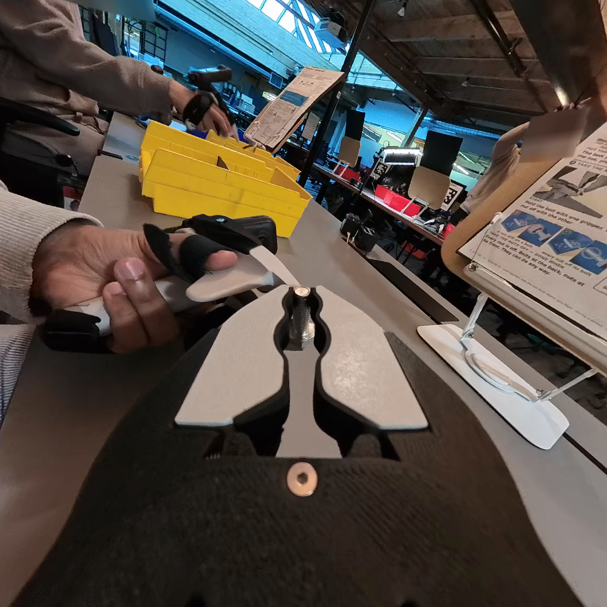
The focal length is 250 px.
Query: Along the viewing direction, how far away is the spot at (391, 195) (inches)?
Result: 88.4 in
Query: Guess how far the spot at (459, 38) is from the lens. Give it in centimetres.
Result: 421.1 cm
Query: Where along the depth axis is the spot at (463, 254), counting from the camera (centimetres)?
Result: 38.0 cm
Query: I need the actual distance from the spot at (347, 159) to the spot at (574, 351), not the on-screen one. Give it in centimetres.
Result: 284.3 cm
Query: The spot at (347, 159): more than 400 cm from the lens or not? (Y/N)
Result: N
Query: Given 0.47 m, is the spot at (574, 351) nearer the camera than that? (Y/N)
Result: Y
